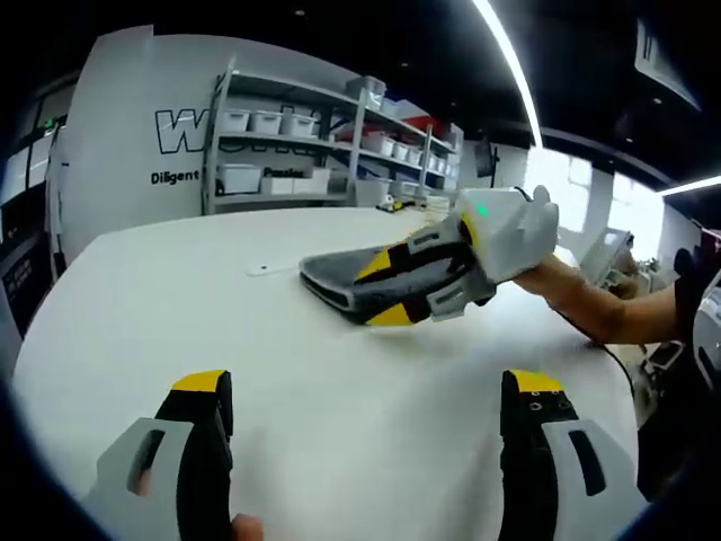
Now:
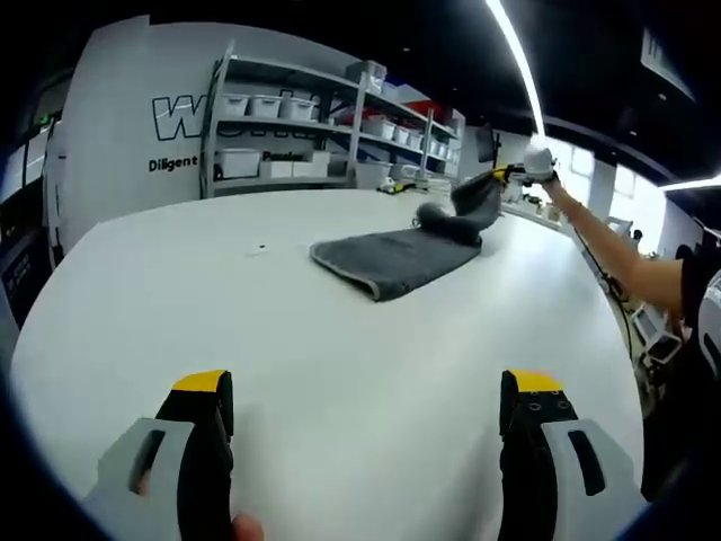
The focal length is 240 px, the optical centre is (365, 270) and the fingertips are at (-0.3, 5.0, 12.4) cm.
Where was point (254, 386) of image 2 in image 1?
[254, 402]
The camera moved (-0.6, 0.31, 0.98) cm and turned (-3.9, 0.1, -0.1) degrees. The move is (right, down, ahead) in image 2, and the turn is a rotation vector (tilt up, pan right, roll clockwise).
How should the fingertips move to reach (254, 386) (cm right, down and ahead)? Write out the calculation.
In image 1: (254, 402)
Lens distortion: too large to triangulate
Depth by eye ≈ 14.0 cm
Right of the camera ≈ -7.8 cm
Down from the camera ≈ 8.1 cm
Offset = (right, down, depth) − fingertips = (-7.8, 8.1, 14.0) − (-0.3, 5.0, 12.4) = (-7.5, 3.1, 1.6) cm
Would the fingertips close on that exact spot? no
